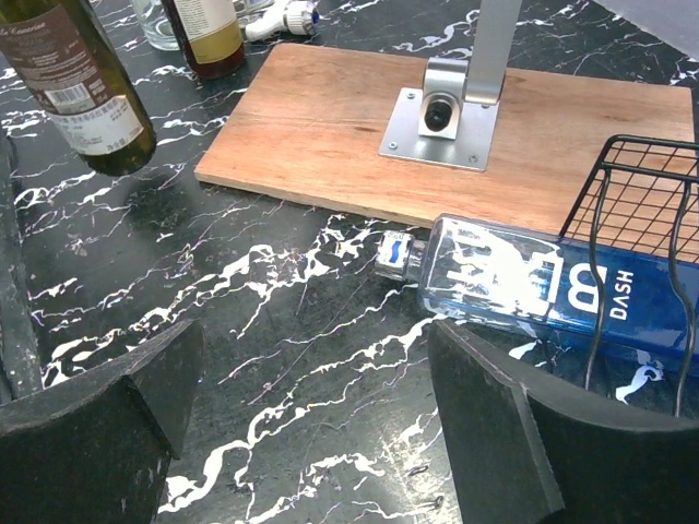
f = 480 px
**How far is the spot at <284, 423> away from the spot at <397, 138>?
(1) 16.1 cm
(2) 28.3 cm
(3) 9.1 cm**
(2)

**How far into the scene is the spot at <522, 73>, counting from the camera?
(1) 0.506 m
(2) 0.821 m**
(1)

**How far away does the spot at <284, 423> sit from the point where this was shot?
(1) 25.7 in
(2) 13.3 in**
(2)

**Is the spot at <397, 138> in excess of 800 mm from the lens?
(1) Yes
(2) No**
(2)

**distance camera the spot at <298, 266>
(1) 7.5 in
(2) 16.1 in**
(2)

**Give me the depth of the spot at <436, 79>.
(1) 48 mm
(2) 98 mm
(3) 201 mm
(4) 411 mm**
(4)

